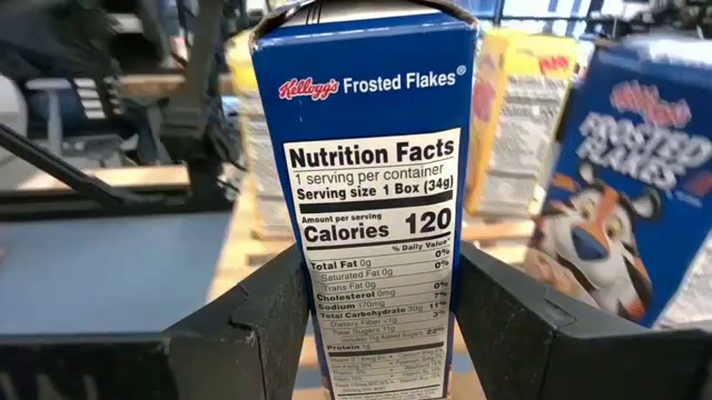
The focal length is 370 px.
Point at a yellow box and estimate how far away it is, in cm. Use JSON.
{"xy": [525, 61], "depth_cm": 20.9}
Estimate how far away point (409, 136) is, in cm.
7.1
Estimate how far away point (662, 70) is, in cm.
12.6
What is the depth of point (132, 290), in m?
0.43
